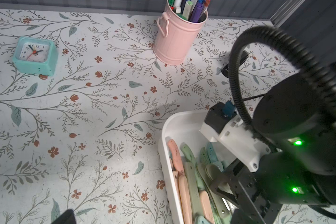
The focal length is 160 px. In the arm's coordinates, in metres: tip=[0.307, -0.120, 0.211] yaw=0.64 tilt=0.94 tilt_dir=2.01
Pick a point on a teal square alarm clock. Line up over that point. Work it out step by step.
Teal square alarm clock: pixel (35, 55)
Where the gripper would land: (122, 210)
Error right in the image: about -0.185 m
Error up in the image: about 0.249 m
Image right, in the arm's axes = (cos(yaw), sin(yaw)) = (cos(0.64), sin(0.64)) = (0.802, 0.597)
Image up, in the arm's axes = (-sin(yaw), cos(yaw)) = (-0.597, 0.802)
Move = error right * image right + error up * image up = -0.185 * (0.802, 0.597) + 0.249 * (-0.597, 0.802) = (-0.297, 0.089) m
New position = tip + move = (0.307, -0.120) + (-0.297, 0.089) = (0.010, -0.031) m
Length of the move = sqrt((-0.297)^2 + 0.089^2) = 0.310 m
Lined up before moving (within 0.02 m)? 0.310 >= 0.02, so no
